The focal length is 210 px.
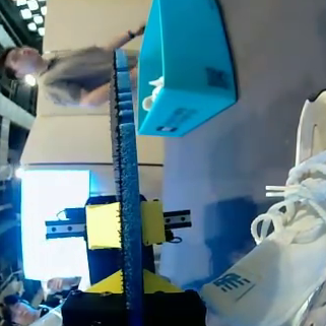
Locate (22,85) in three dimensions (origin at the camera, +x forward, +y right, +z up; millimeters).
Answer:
(5226, -4133, 2546)

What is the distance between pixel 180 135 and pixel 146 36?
33.5 cm

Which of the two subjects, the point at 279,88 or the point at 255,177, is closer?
the point at 279,88

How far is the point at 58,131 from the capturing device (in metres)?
1.991

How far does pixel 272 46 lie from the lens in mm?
259

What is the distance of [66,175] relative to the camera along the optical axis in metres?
1.730

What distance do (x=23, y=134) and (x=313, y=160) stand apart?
23.532ft

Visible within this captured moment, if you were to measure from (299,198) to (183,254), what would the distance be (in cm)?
56.2

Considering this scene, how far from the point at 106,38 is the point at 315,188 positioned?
254.2 cm

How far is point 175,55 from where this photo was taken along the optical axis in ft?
1.152

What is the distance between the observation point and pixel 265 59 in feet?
0.924

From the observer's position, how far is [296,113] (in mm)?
234

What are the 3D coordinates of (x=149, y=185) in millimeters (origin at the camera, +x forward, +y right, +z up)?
(1993, -123, -209)

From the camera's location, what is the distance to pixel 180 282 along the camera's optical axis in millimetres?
626

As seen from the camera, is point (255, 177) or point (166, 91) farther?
point (166, 91)

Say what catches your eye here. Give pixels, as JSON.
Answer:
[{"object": "insole", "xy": [121, 125]}]

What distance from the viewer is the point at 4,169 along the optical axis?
487.5cm

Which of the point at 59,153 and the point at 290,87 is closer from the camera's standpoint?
the point at 290,87
